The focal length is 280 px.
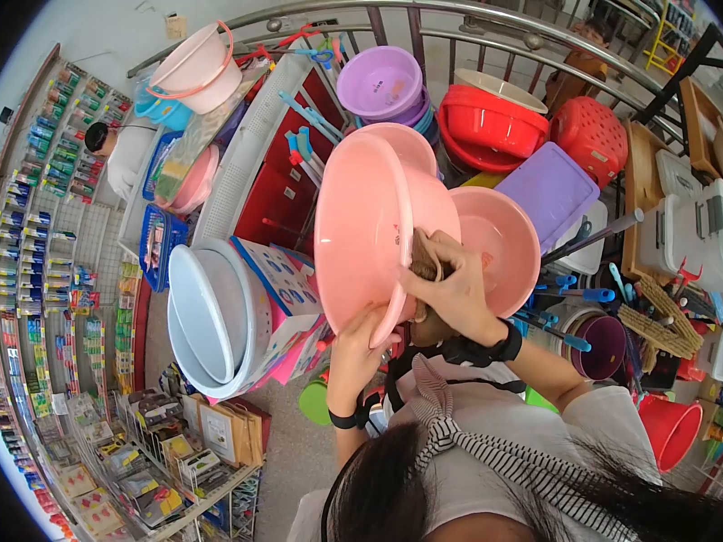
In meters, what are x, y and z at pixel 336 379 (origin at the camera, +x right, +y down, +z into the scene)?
(-0.035, 0.146, 0.351)

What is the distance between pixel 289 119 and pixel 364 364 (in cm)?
106.2

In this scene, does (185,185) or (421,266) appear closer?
(421,266)

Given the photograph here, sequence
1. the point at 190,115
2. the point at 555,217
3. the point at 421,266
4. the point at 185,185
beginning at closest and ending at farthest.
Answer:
the point at 421,266, the point at 555,217, the point at 185,185, the point at 190,115

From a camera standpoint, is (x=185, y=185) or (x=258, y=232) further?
(x=258, y=232)

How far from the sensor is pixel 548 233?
2.308 feet

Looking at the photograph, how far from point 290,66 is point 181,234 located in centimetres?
77.5

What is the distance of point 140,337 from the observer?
1.767 meters

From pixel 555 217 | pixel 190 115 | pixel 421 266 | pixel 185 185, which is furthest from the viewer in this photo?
pixel 190 115

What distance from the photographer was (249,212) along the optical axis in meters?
1.044

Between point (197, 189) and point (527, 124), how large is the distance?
3.623 ft

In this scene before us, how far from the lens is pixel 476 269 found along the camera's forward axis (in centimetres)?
27.4

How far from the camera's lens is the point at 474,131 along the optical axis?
751 millimetres

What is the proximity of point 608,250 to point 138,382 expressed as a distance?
132.88 inches

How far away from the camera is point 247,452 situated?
128.2 centimetres

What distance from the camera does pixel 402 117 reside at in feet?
3.015

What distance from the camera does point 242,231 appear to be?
1.030 meters

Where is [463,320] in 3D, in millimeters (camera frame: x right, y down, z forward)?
(107, 53, 274)

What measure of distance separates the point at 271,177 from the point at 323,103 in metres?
0.473

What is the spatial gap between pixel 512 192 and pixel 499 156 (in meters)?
0.162

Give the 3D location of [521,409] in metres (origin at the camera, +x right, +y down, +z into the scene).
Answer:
(0.181, 0.161, 0.251)

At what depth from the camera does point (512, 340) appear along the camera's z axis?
0.274 metres

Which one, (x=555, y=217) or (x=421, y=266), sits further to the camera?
(x=555, y=217)
